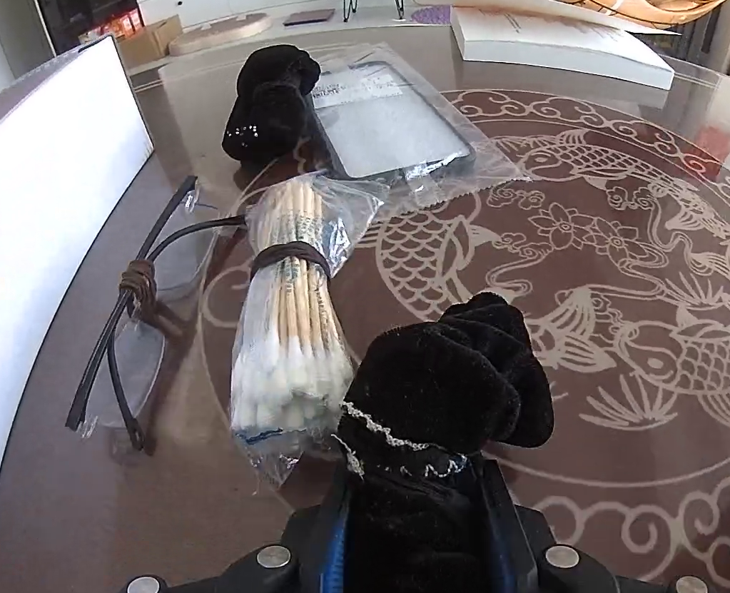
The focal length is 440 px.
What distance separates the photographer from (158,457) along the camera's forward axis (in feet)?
0.463

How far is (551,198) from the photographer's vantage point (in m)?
0.205

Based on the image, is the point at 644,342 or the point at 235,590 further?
the point at 644,342

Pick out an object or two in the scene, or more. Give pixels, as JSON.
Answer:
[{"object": "round glass-topped table", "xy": [673, 103]}, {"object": "clear sleeve", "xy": [395, 135]}]

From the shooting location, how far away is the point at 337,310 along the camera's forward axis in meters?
0.173

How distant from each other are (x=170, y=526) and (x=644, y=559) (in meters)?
0.158

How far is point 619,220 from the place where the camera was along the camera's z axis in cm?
19.2

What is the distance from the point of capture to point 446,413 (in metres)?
0.095

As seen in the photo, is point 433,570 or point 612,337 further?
point 612,337

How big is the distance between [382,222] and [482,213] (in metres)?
0.047

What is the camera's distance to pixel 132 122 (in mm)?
249

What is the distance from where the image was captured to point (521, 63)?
326mm

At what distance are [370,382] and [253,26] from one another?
2631 mm

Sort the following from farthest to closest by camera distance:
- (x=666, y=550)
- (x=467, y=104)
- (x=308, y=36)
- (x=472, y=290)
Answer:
(x=308, y=36) > (x=467, y=104) > (x=472, y=290) > (x=666, y=550)

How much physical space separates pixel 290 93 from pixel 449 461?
0.214 metres

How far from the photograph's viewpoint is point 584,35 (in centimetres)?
32.8

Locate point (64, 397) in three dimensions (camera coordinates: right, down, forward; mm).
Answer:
(-137, 39, 162)

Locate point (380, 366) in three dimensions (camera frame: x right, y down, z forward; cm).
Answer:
(0.4, 1.6, 10.2)
